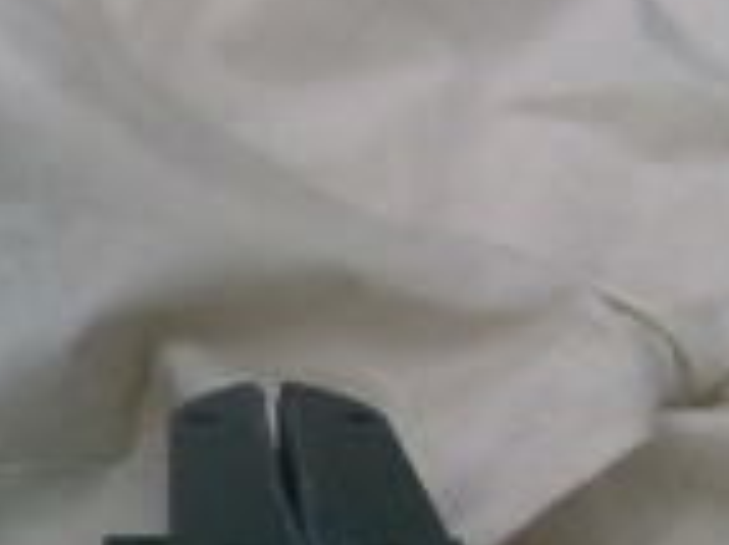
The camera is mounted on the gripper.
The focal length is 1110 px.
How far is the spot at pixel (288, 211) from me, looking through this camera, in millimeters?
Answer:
164
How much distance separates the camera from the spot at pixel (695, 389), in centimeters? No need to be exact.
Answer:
18
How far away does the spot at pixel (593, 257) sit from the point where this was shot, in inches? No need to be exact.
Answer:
8
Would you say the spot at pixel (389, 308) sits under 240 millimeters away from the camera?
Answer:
yep
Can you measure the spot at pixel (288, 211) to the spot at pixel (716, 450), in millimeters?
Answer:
68
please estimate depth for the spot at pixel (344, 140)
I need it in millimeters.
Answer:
200
